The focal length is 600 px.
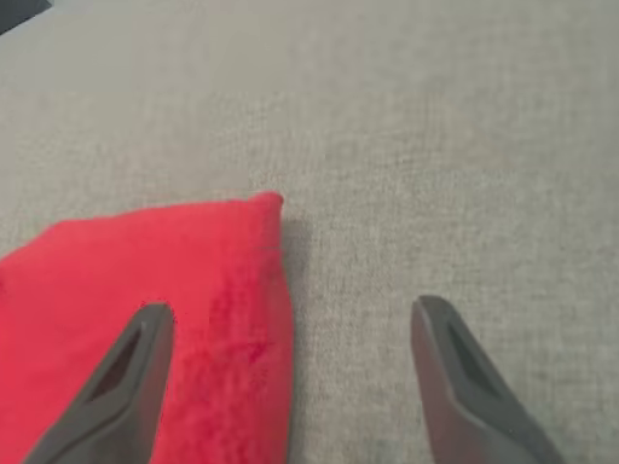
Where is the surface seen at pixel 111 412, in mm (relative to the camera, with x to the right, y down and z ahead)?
(-25, 23, 77)

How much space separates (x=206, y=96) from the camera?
25.4cm

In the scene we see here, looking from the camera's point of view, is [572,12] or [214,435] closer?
[214,435]

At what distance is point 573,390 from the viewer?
128 mm

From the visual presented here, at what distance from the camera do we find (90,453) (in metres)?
0.072

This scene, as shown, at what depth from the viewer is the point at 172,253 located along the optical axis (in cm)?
16.0

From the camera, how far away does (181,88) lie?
10.64 inches

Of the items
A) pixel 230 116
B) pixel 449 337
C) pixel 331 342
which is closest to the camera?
pixel 449 337

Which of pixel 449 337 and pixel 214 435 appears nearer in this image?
pixel 449 337

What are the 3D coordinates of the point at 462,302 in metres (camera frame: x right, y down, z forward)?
(0.037, 0.017, 0.148)

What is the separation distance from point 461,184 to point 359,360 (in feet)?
0.180

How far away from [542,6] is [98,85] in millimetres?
236

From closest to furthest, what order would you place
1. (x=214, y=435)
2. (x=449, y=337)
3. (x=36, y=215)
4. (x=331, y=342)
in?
(x=449, y=337) → (x=214, y=435) → (x=331, y=342) → (x=36, y=215)

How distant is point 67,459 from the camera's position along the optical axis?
7.1 centimetres

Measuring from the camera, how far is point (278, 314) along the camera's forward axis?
0.159 metres

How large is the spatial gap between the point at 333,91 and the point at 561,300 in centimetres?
10.9

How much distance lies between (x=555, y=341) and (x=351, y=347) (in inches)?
1.95

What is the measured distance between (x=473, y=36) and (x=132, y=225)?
0.392 ft

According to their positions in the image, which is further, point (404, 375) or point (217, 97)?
point (217, 97)

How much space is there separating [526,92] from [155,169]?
0.486 ft

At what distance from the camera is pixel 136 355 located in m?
0.087

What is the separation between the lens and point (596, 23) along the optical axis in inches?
6.65

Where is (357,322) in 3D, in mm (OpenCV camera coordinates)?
(13, 24, 161)
